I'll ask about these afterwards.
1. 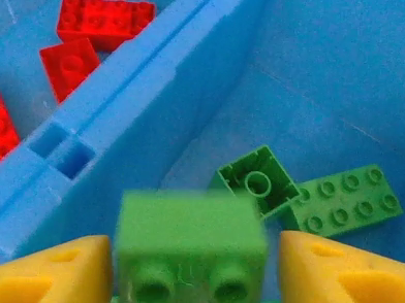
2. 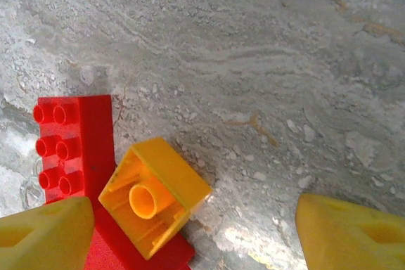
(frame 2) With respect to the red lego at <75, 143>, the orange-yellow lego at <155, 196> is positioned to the right in the frame.
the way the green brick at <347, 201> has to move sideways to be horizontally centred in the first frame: left.
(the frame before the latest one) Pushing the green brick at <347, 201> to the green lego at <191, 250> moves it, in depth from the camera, closer
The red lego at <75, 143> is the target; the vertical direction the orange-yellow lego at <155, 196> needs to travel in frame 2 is up.
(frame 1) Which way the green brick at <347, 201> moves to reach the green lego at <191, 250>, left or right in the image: left.
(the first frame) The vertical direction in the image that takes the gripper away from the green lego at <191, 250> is down.
